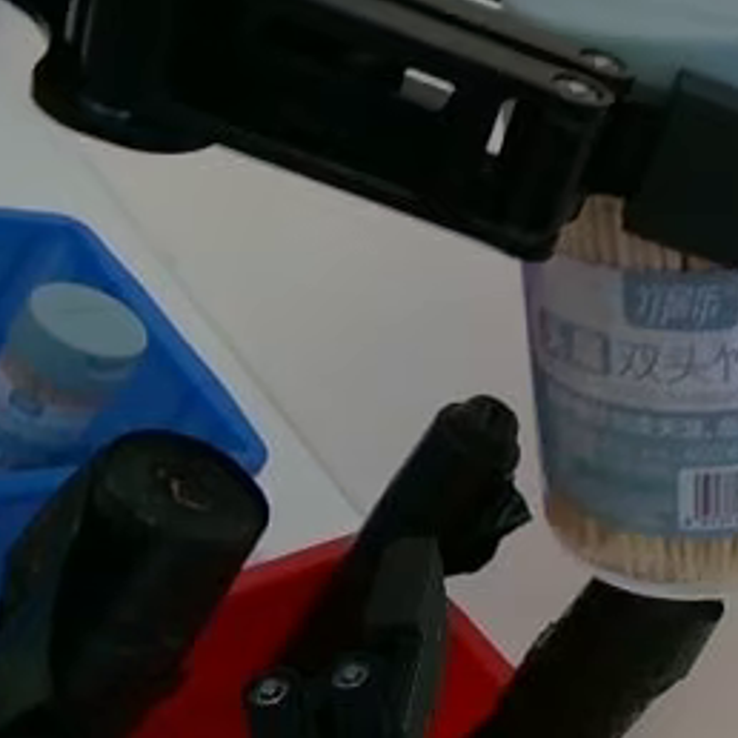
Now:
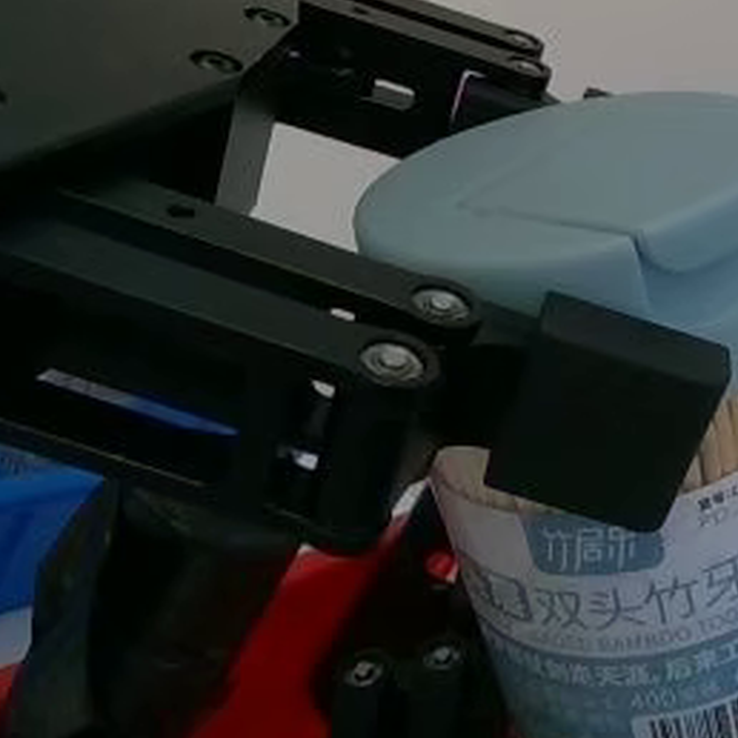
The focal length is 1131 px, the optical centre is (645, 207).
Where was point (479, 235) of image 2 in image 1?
moved
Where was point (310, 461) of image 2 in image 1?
moved
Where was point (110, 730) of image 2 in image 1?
[64, 712]
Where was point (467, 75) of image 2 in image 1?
moved
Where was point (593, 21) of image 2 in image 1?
hidden
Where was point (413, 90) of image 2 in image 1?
moved
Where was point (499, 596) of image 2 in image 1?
moved
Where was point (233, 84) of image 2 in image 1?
on the gripper
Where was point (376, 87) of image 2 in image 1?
moved
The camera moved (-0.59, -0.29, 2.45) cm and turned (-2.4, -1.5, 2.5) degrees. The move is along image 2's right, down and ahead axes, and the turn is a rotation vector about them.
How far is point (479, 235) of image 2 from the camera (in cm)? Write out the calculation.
In image 1: it moved, so can't triangulate
Depth by eye ≈ 11.0 cm
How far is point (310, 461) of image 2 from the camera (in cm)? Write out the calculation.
In image 1: it moved, so can't triangulate
Depth by eye ≈ 10.7 cm
